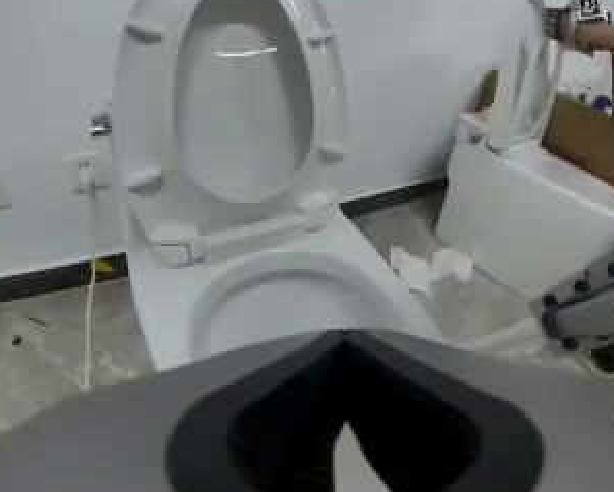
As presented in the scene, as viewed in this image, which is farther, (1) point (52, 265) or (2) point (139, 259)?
(1) point (52, 265)

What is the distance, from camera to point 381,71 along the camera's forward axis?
33.52 inches

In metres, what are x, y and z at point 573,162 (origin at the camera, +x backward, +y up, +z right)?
(-0.923, 0.274, 1.017)

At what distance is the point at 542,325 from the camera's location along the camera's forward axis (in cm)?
23.0

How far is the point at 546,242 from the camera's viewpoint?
2.659 ft

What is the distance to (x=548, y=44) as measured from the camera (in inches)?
31.09

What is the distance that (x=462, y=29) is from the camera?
877mm

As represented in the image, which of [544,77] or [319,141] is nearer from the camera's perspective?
[319,141]

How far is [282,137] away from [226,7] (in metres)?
0.21

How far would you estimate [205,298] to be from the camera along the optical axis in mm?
436

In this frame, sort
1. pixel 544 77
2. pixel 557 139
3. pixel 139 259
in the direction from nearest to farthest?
1. pixel 139 259
2. pixel 544 77
3. pixel 557 139

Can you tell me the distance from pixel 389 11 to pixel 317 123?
0.60m

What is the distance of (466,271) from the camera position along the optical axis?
1.03 metres

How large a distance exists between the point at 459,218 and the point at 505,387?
110.9 cm

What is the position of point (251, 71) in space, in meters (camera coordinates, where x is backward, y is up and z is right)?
(-0.416, 0.258, -0.088)

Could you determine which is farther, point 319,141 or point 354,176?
point 354,176

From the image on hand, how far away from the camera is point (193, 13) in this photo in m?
0.31

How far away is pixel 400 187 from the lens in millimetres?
1283

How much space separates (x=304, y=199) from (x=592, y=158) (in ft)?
3.73

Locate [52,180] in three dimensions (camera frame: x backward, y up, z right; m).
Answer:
(-0.624, 0.125, -0.605)

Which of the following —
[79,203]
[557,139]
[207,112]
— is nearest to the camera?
[207,112]

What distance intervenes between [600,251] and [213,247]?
99.4 centimetres

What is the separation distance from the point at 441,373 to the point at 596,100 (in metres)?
1.45
